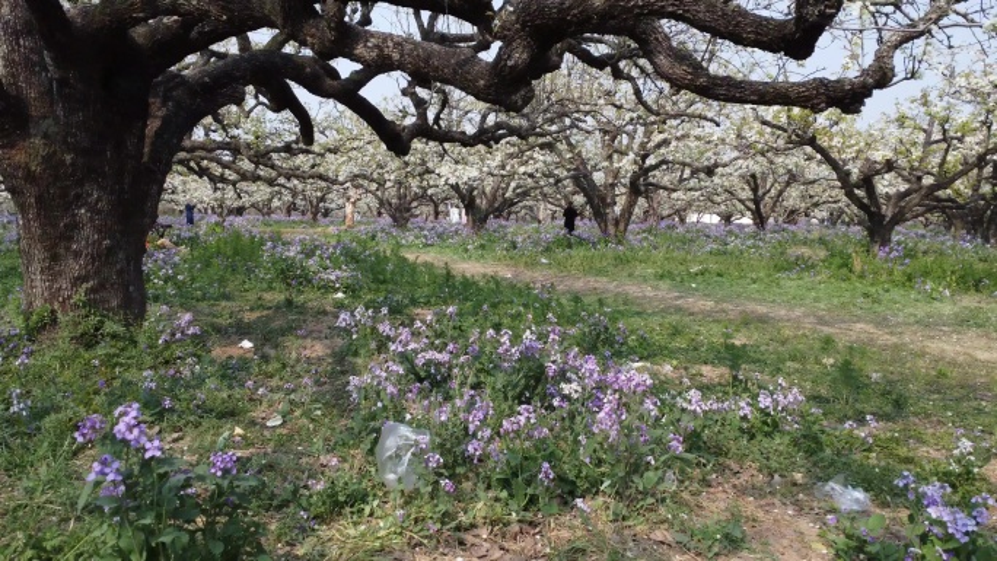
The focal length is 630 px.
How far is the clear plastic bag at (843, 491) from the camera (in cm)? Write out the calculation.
Edges: (825, 482), (865, 510)
True size ≈ 31.6 cm
Apparent size = √((865 - 825)² + (510 - 482)²) = 49 px
Distance = focal length × true size / apparent size = 630 × 31.6 / 49 = 406.3 cm
